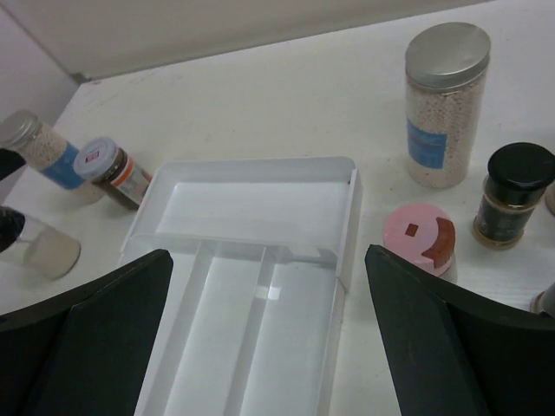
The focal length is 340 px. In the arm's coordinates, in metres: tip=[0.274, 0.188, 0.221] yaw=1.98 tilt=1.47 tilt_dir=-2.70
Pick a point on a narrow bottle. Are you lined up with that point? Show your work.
Narrow bottle: pixel (512, 195)
Where the gripper would land if lowered vertically: (351, 350)
Offset right in the picture ~ 0.139 m
Offset up in the picture ~ 0.073 m
Picture right, in the arm's axes = (cos(yaw), sin(yaw)) = (cos(1.98), sin(1.98)) = (-0.398, 0.917)
Picture up, in the arm's axes = (-sin(yaw), cos(yaw)) = (-0.917, -0.398)
Move = offset right * picture right + offset up * picture up = 0.139 * (-0.398, 0.917) + 0.073 * (-0.917, -0.398) = (-0.122, 0.098) m
Goal = tip + move = (0.274, 0.188) + (-0.122, 0.098) = (0.152, 0.286) m
Distance to move = sqrt((-0.122)**2 + 0.098**2) = 0.156 m
Lined up (within 0.02 m)? 0.156 >= 0.02, so no
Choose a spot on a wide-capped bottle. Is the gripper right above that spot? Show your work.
Wide-capped bottle: pixel (420, 238)
Where the gripper would land if lowered vertically: (351, 350)
Offset right in the picture ~ 0.071 m
Offset up in the picture ~ 0.044 m
Picture right, in the arm's axes = (cos(yaw), sin(yaw)) = (cos(1.98), sin(1.98)) = (-0.398, 0.917)
Picture up, in the arm's axes = (-sin(yaw), cos(yaw)) = (-0.917, -0.398)
Move = offset right * picture right + offset up * picture up = 0.071 * (-0.398, 0.917) + 0.044 * (-0.917, -0.398) = (-0.069, 0.048) m
Goal = tip + move = (0.274, 0.188) + (-0.069, 0.048) = (0.205, 0.236) m
Distance to move = sqrt((-0.069)**2 + 0.048**2) = 0.084 m
Lined up (within 0.02 m)? 0.084 >= 0.02, so no
